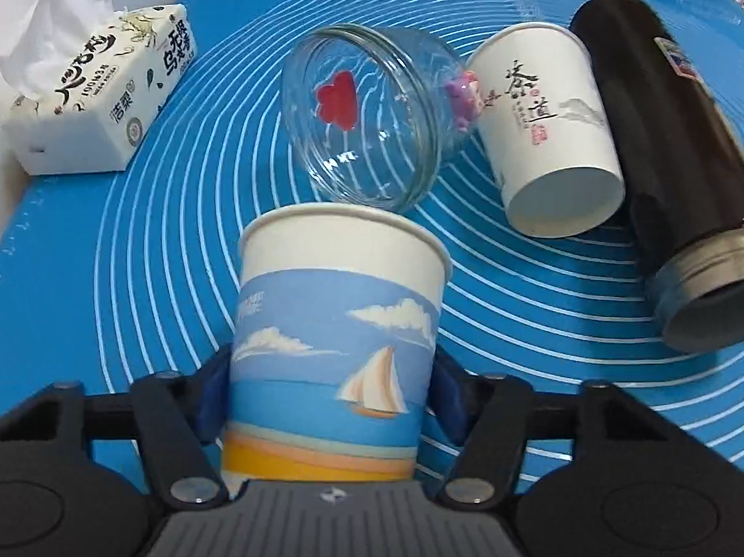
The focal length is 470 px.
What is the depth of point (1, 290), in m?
0.211
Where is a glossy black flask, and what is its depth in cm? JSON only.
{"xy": [691, 160], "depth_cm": 13.3}
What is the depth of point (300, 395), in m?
0.102
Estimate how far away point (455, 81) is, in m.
0.164
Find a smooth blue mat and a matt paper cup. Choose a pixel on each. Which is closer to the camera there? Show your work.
Smooth blue mat: at (522, 336), depth: about 16.5 cm
Matt paper cup: at (335, 367), depth: about 10.3 cm
Comparison: 10.3 < 16.5
Closer to the camera: matt paper cup
